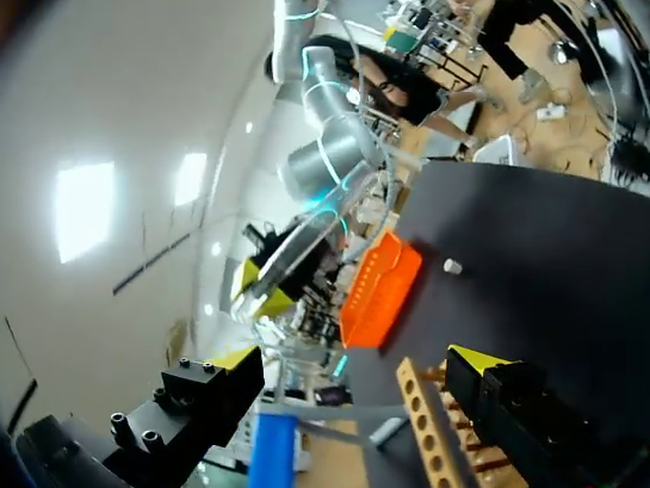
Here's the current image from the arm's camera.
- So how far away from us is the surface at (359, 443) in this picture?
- ~0.41 meters
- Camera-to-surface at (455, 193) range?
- ~0.49 meters
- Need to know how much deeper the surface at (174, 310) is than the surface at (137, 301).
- ~1.13 meters
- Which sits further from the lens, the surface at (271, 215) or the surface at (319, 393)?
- the surface at (271, 215)
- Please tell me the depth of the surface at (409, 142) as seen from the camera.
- ~3.36 meters
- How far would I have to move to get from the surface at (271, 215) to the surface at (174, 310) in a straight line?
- ~2.81 meters
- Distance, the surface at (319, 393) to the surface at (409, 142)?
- ~3.37 meters
